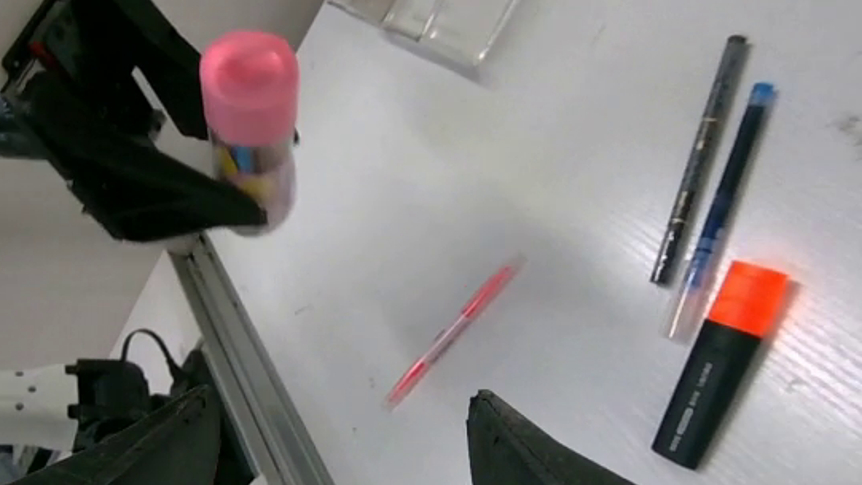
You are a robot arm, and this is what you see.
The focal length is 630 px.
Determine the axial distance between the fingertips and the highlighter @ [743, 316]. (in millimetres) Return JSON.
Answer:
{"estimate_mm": 114}
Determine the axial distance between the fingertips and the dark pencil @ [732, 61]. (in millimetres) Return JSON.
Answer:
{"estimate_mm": 246}
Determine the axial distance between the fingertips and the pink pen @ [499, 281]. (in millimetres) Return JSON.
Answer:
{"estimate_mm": 216}
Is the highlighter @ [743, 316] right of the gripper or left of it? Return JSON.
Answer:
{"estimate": "right"}
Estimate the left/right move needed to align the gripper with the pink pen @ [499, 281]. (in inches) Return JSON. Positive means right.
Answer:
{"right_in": 3.8}
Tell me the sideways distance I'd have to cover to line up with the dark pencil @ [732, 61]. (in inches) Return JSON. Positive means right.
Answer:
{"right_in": 8.0}
